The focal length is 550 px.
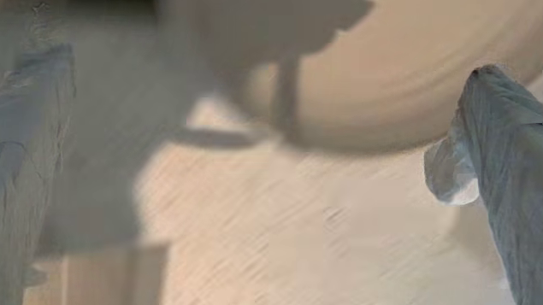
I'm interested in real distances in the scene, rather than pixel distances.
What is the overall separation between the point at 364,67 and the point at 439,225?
0.446 ft

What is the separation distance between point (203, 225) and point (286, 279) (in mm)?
65

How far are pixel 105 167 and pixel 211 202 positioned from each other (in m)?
0.05

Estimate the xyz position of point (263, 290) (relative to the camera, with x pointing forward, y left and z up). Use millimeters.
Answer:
(282, 5, -68)

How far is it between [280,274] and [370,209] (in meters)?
0.06

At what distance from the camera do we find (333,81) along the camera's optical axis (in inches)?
8.71

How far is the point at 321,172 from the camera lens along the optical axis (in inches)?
10.25

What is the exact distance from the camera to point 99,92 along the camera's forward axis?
195mm

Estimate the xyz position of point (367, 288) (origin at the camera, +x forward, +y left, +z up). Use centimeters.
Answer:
(32.2, -5.2, -7.5)

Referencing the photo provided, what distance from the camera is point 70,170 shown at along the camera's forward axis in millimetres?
207

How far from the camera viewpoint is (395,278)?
1.082 feet

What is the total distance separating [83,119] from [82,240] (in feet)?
0.18

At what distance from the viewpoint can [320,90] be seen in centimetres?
22.1

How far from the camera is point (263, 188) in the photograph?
24.9 cm

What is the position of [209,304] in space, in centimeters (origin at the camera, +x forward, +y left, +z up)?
(27.1, 3.1, -7.3)

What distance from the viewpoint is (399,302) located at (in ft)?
1.13

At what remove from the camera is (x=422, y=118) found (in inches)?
9.16

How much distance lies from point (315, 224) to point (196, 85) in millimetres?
101
